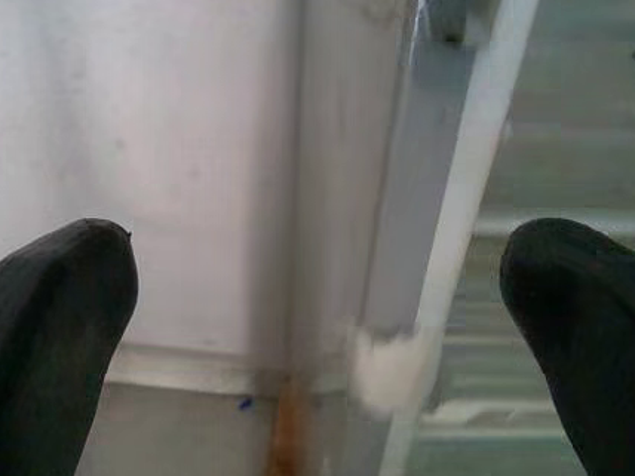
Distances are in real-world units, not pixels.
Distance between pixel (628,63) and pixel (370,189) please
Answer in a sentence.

The straight-line distance between pixel (628,63) and pixel (370,189) is 11.8 inches.

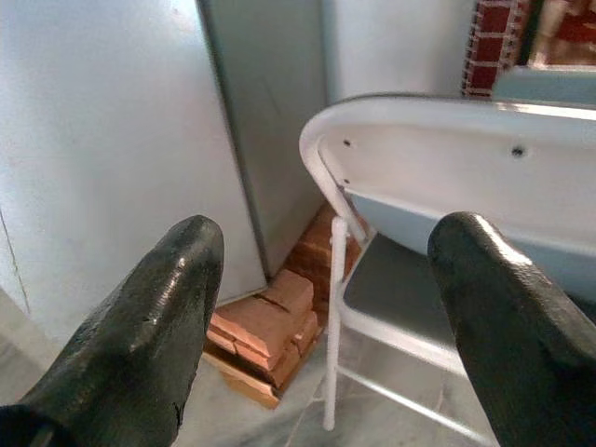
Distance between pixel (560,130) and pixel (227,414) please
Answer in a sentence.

The straight-line distance between pixel (560,130) and pixel (227,414) is 34.7 inches.

